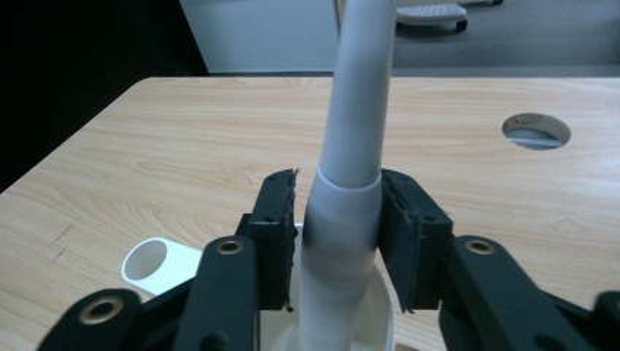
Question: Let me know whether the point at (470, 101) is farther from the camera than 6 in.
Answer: Yes

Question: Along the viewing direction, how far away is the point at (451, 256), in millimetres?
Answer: About 69 mm

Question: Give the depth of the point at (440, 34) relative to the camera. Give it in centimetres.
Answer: About 157.7 cm

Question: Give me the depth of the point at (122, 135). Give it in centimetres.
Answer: About 40.6 cm

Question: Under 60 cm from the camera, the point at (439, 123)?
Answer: Yes

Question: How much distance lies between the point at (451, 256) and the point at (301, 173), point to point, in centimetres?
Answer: About 22.6 cm

